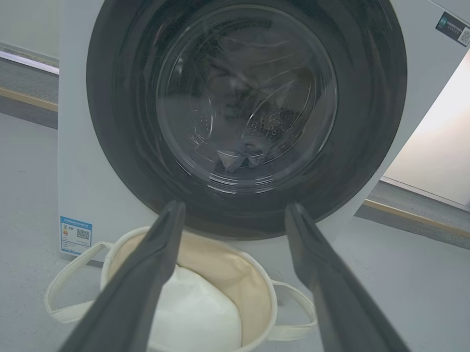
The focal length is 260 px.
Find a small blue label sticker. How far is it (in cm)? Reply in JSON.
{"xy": [75, 229], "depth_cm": 56.3}
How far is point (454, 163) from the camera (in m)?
1.618
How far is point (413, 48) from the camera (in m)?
0.387
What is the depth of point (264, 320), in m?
0.475
